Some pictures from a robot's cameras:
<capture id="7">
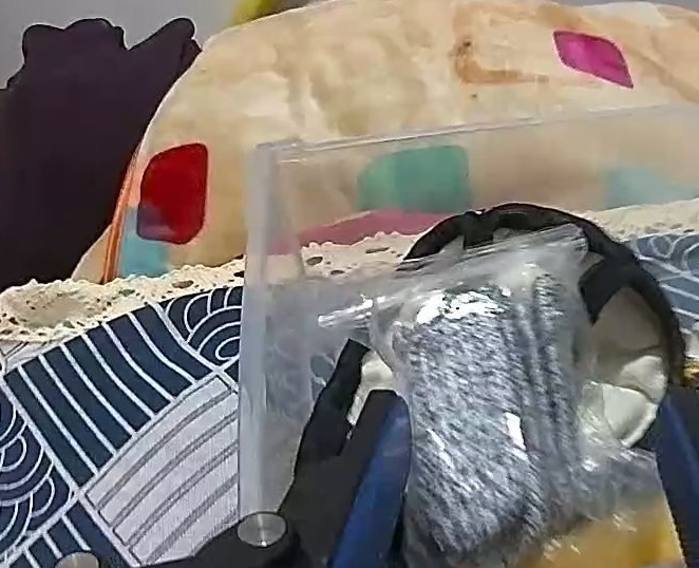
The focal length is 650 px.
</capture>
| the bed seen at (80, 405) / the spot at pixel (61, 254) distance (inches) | 14.7 |
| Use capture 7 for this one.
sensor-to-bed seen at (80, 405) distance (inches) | 9.5 |
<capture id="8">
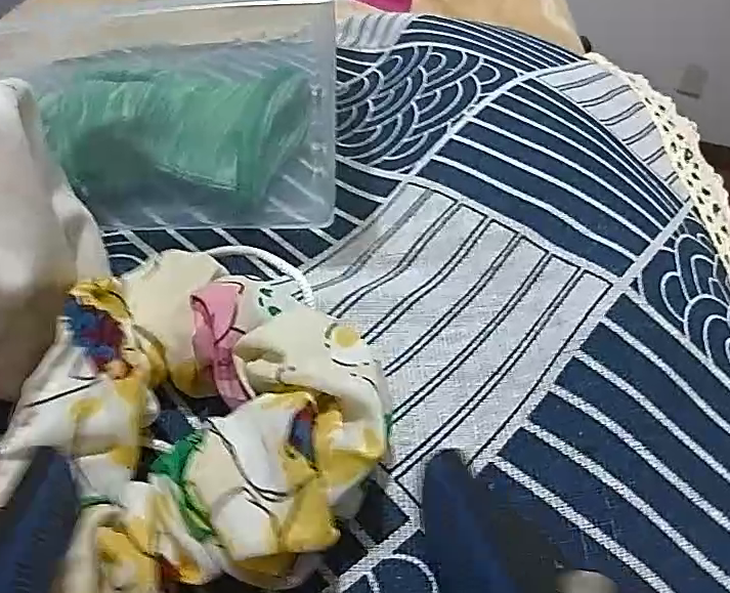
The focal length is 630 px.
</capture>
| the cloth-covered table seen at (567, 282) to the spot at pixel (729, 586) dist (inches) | 3.2 |
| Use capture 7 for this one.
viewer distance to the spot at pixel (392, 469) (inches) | 4.3 |
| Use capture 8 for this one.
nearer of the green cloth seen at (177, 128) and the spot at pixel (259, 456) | spot at pixel (259, 456) |
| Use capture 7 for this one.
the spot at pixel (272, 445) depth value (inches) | 5.2 |
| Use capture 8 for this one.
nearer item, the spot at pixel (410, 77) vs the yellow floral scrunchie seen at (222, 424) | yellow floral scrunchie seen at (222, 424) |
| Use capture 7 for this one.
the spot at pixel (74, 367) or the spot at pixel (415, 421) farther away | spot at pixel (74, 367) |
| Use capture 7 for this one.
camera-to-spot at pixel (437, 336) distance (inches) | 6.2 |
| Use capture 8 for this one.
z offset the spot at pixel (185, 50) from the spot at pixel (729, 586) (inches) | 1.4 |
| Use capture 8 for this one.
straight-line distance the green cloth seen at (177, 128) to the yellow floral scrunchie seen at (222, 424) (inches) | 3.4 |
